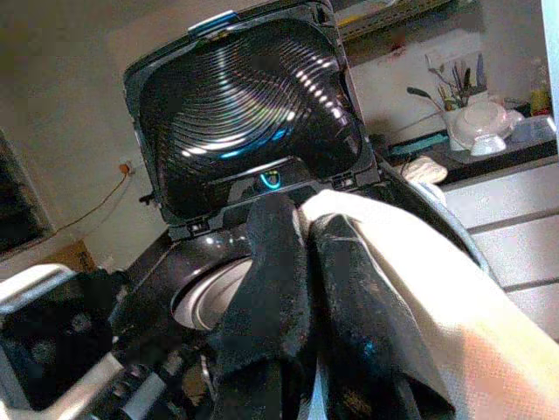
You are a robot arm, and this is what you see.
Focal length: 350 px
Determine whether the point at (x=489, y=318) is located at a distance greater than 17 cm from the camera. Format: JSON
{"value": false}
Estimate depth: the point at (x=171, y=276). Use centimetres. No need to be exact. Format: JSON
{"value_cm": 75}
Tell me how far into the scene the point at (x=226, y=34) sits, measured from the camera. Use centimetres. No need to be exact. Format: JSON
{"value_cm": 70}
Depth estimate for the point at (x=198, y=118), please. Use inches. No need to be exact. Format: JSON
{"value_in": 29}
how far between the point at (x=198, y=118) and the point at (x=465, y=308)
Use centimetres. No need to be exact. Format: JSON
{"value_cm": 72}
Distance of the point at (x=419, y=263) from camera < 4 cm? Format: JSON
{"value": false}
